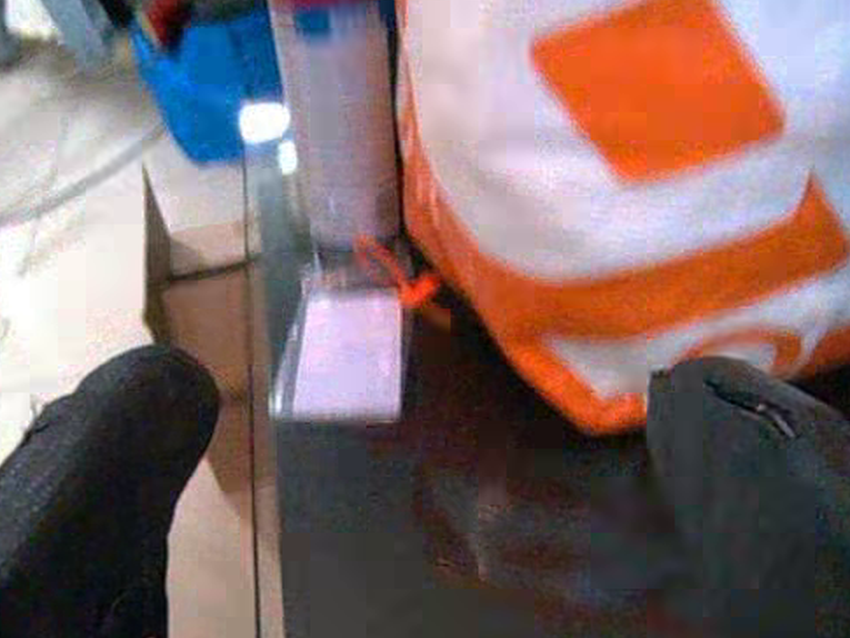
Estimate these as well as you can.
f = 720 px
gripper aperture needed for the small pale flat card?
Roughly 5.4 cm
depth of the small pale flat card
Roughly 37.9 cm
